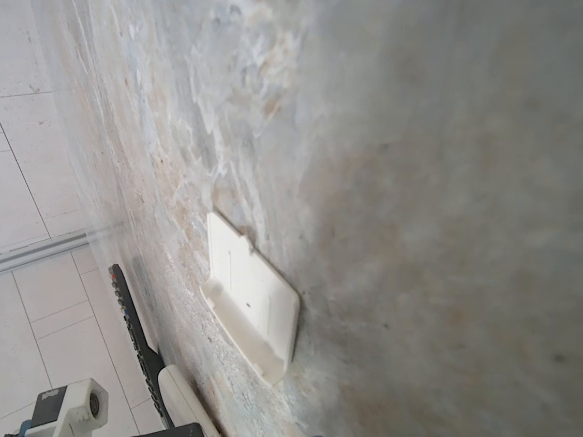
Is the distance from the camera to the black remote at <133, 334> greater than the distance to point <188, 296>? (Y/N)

Y

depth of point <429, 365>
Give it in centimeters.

Roughly 6.3 cm from the viewpoint.

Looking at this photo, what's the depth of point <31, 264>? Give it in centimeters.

72.4 cm from the camera.

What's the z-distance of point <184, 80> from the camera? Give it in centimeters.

The camera is 11.3 cm from point <184, 80>.

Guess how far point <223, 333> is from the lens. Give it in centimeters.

Roughly 15.3 cm from the viewpoint.

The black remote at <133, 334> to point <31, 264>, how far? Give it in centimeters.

I'd say 57.5 cm.

